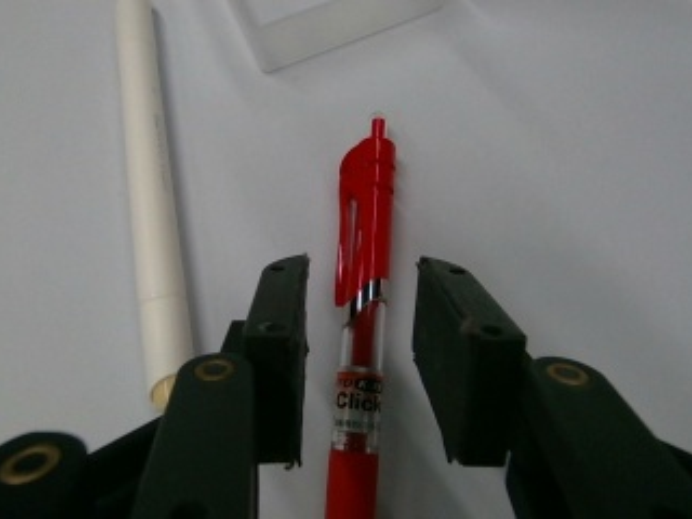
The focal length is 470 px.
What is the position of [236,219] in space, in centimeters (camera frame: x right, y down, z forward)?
(-3.3, -1.2, 14.0)

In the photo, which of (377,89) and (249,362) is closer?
(249,362)

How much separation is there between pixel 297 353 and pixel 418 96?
0.357ft

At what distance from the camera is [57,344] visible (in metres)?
0.127

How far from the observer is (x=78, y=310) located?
0.130m

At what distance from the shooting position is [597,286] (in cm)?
13.2

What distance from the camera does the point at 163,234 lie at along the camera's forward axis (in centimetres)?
12.9

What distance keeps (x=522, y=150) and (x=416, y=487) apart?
10.1 cm

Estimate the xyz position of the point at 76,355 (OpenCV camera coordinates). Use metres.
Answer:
(-0.076, 0.027, 0.126)

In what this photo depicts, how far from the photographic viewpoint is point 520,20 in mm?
163

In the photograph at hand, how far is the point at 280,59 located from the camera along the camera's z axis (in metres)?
0.159

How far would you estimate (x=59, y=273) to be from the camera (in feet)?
0.441

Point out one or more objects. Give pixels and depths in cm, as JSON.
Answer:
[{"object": "red click pen", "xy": [366, 195], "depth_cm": 13.1}, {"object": "white stick-like pen", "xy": [152, 182], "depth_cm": 13.5}]

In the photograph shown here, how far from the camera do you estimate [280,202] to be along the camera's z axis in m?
0.141

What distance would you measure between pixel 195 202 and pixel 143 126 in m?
0.028

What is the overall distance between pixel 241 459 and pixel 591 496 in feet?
0.123

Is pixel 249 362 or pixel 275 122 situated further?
pixel 275 122

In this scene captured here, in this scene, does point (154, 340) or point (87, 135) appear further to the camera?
point (87, 135)
